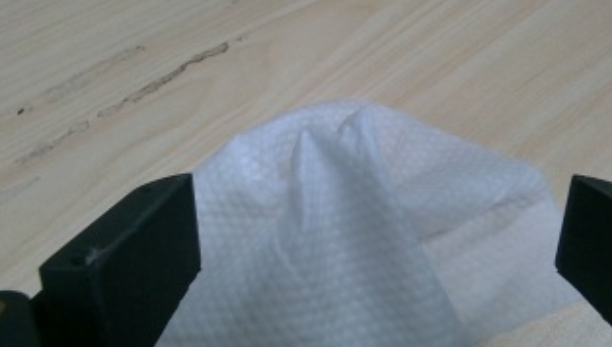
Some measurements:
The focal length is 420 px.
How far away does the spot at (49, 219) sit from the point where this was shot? ~155 mm.
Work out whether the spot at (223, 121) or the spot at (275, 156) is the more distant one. The spot at (223, 121).
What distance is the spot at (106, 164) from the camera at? ~165 mm.
